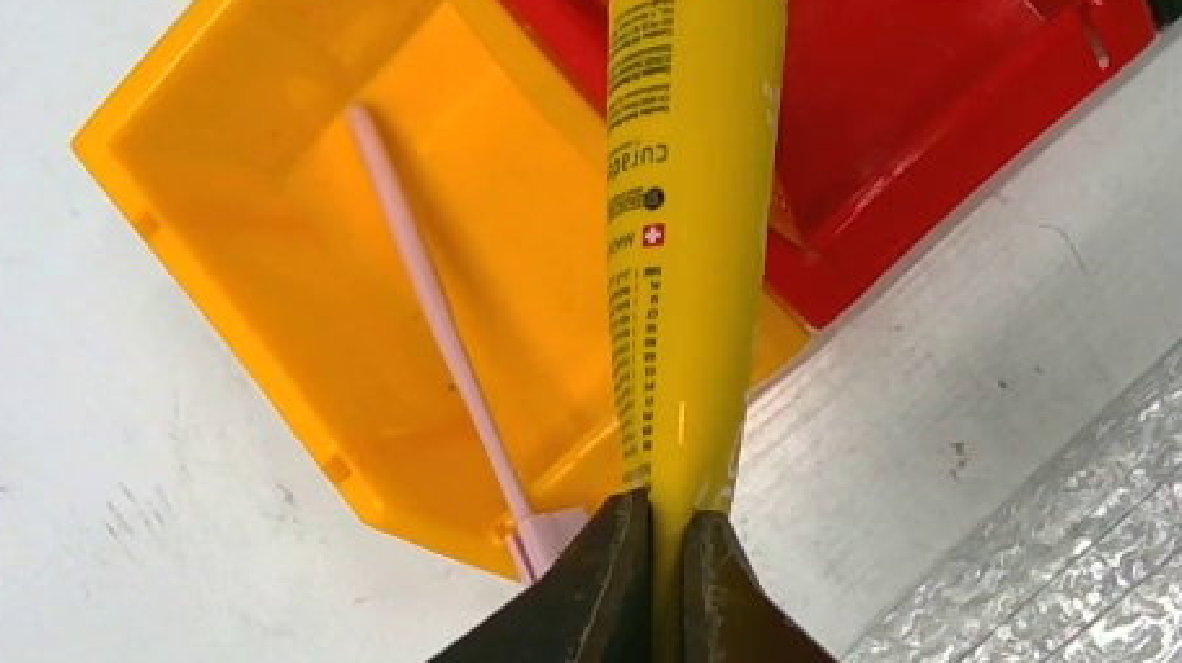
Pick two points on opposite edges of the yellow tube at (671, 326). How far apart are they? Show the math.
Real size ≈ 2.2 cm
Edge pixels: (611, 324), (756, 329)
Size in pixels = √((756 − 611)² + (329 − 324)²) = 145 px
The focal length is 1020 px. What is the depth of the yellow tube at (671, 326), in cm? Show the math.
Depth = focal length × real size ÷ size in pixels = 1020 × 2.2 ÷ 145 = 15.5 cm
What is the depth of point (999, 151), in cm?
27.3
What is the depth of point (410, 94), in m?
0.34
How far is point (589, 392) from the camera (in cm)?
33.8
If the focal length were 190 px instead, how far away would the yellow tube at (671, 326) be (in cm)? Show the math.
Depth = focal length × real size ÷ size in pixels = 190 × 2.2 ÷ 145 = 2.9 cm
